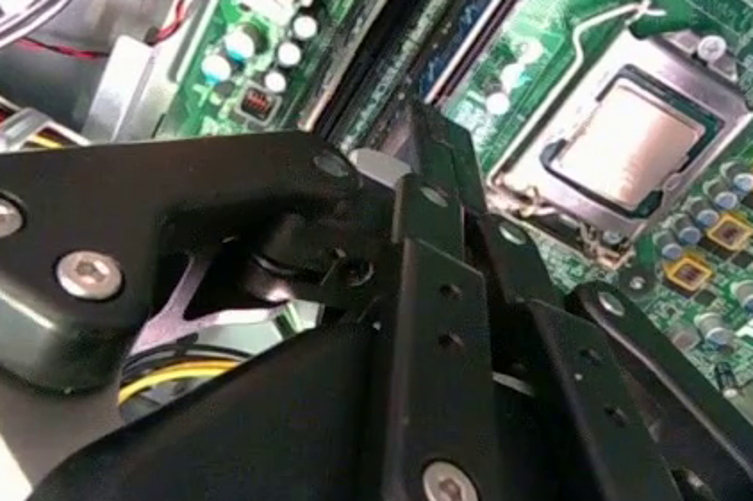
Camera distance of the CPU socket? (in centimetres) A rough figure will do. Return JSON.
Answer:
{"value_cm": 20}
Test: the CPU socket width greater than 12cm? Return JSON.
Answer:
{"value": false}
